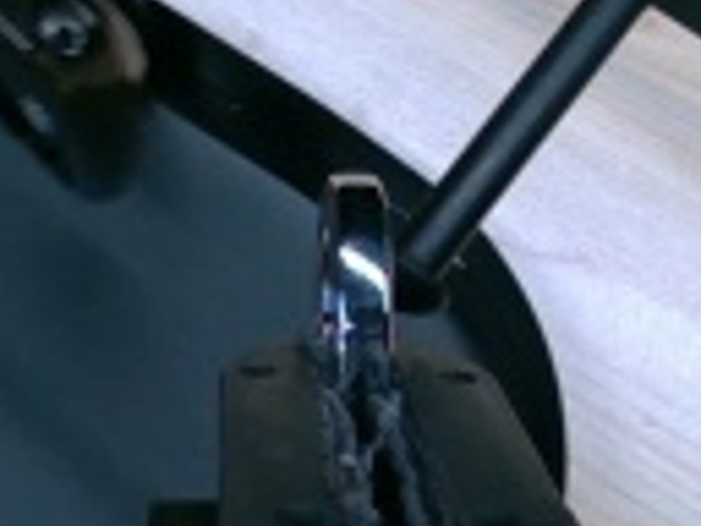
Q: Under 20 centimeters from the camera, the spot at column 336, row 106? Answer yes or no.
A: No
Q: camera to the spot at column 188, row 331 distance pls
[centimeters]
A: ~28.8 centimeters
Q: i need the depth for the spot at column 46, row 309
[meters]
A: ~0.287 meters
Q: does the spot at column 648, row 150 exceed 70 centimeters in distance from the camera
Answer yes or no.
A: No
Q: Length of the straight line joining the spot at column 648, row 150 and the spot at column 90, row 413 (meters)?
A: ~0.153 meters
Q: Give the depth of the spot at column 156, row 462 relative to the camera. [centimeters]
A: ~28.0 centimeters
